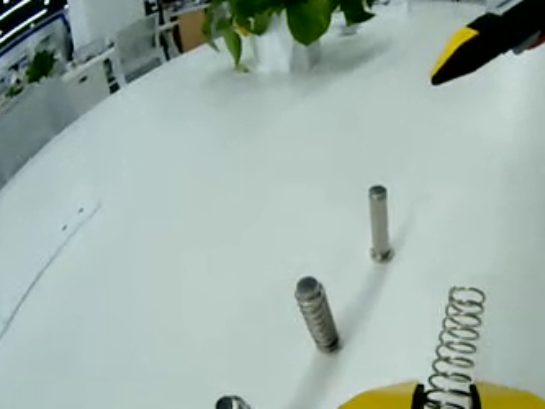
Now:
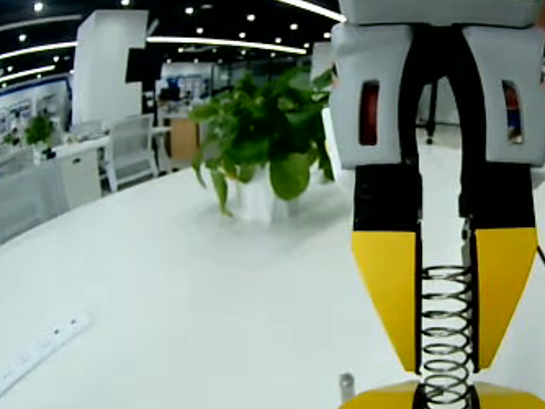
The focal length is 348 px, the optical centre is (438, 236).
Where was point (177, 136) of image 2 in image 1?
[186, 29]
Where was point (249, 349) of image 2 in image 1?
[268, 187]
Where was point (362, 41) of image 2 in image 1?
moved
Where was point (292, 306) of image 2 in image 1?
[315, 141]
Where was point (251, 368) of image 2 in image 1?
[270, 207]
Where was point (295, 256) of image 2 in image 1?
[318, 96]
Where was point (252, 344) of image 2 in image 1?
[272, 182]
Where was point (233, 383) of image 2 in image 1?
[249, 225]
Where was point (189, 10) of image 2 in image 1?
out of view
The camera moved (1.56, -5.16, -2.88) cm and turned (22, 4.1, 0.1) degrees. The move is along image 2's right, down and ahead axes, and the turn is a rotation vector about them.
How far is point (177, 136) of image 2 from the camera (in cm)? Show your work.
In image 1: (186, 29)
Lens distortion: too large to triangulate
Depth ≈ 350.3 cm
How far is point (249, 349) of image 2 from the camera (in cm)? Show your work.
In image 1: (268, 187)
Lens distortion: too large to triangulate
Depth ≈ 31.5 cm
